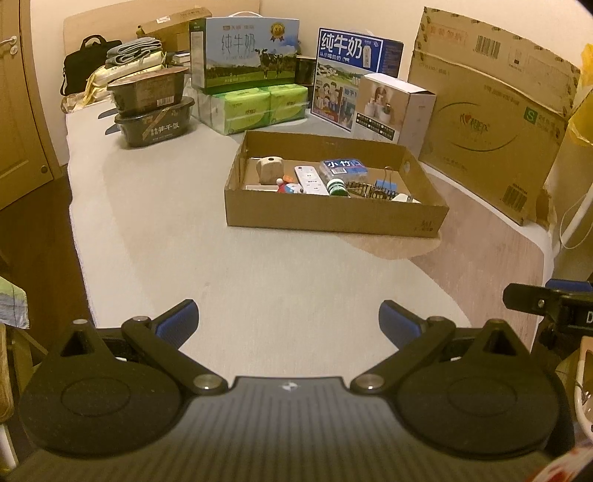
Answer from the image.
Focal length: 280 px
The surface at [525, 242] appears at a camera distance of 420 mm.
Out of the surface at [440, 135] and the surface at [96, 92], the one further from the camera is the surface at [96, 92].
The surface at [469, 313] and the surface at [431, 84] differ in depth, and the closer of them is the surface at [469, 313].
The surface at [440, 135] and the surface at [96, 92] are 1266 mm apart.
